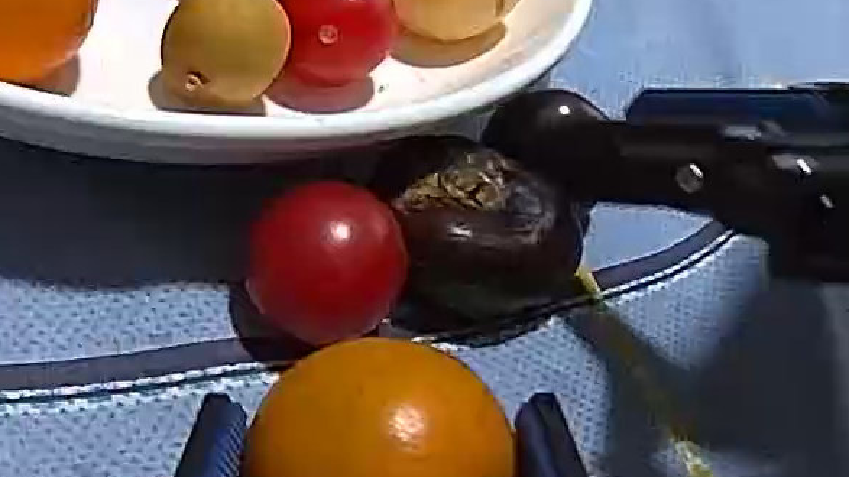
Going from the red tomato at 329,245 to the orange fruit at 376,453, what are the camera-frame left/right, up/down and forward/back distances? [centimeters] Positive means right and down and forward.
+0.8, +2.3, -4.9
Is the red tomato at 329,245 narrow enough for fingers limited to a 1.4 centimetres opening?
nope
